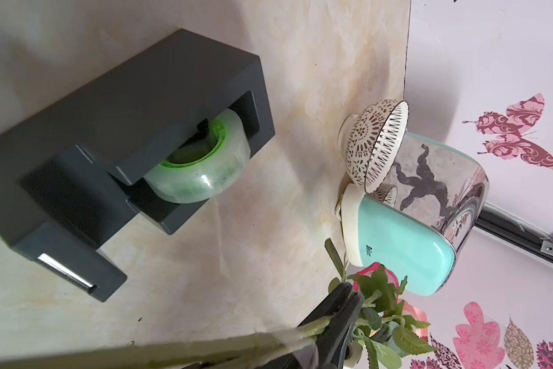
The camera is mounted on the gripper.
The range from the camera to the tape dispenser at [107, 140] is 10.8 cm.
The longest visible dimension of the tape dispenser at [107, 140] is 11.2 cm.
